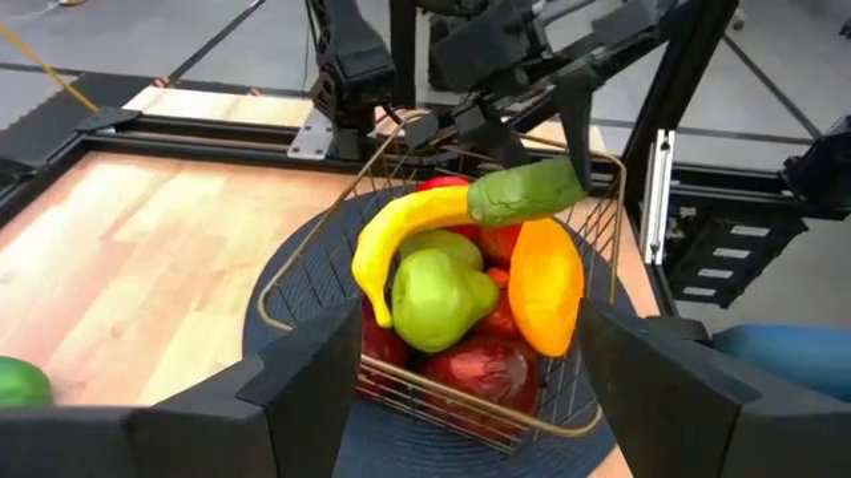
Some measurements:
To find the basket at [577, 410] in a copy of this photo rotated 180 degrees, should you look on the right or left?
left
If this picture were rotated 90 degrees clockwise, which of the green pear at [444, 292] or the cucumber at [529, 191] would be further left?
the green pear
